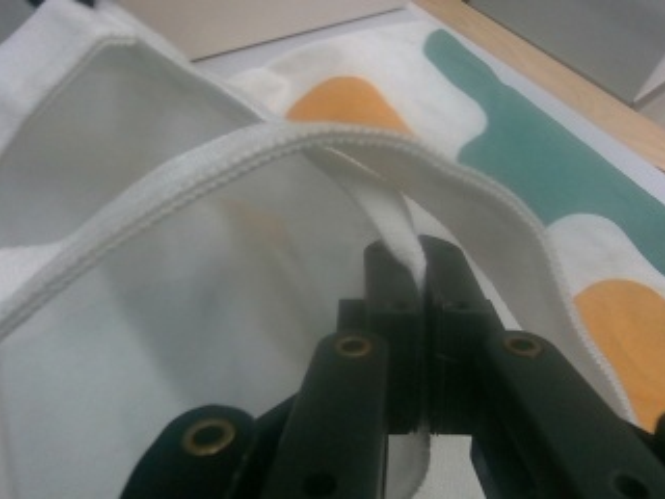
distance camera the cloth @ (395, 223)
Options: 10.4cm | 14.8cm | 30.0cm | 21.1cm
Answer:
10.4cm
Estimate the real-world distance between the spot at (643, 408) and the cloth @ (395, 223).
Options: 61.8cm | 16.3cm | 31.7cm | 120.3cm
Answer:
16.3cm
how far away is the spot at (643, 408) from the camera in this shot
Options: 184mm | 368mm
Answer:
184mm
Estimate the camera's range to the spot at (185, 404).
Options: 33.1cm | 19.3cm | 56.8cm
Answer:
19.3cm
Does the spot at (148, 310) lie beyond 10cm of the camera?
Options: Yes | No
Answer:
Yes
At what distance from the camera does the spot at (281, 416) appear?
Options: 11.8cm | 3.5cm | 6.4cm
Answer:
6.4cm
